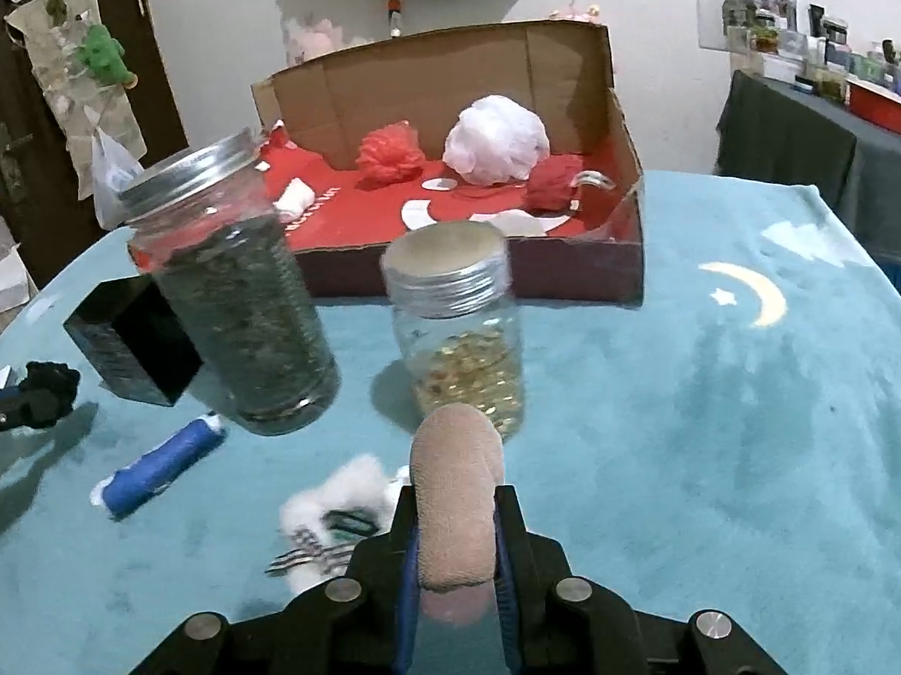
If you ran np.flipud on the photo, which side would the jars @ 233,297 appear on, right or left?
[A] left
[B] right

A

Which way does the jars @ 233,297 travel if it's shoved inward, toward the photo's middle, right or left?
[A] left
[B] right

B

